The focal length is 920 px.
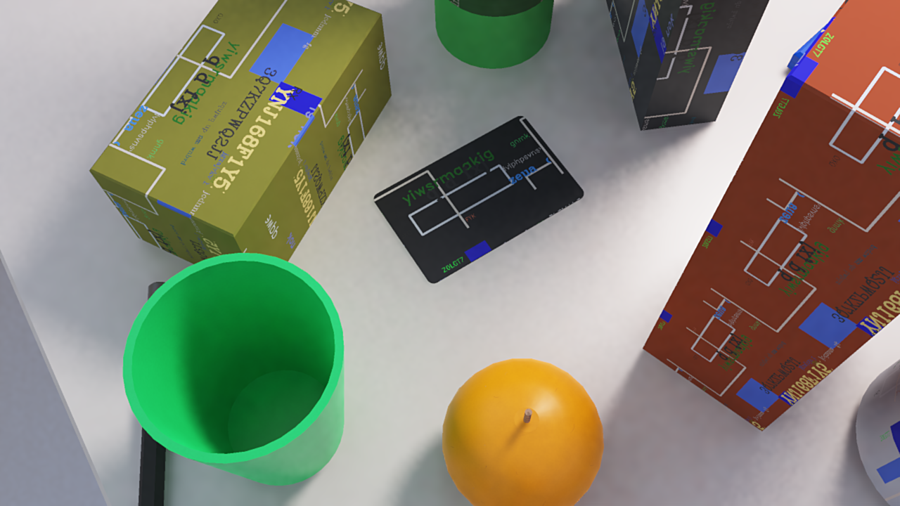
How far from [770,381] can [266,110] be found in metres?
0.226

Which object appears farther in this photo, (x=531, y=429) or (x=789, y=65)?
(x=789, y=65)

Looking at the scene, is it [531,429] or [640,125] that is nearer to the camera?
[531,429]

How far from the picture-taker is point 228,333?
1.163ft

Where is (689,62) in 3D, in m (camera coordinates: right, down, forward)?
(0.104, -0.083, 0.399)

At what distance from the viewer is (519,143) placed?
44.3cm

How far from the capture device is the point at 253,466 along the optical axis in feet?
0.994

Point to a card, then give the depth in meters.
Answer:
(477, 198), 0.431 meters

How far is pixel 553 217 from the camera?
0.427 metres

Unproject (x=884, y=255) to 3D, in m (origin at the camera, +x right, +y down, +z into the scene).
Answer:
(0.117, 0.001, 0.246)

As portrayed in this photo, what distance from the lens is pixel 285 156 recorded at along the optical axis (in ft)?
1.212

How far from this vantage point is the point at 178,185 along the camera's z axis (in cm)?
36.4

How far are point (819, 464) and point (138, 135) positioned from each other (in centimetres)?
31.0

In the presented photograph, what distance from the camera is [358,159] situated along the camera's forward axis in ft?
1.449

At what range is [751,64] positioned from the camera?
1.516 ft

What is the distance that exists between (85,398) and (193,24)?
0.662ft

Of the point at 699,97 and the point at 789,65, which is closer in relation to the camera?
the point at 699,97

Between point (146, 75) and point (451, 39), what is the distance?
15.6cm
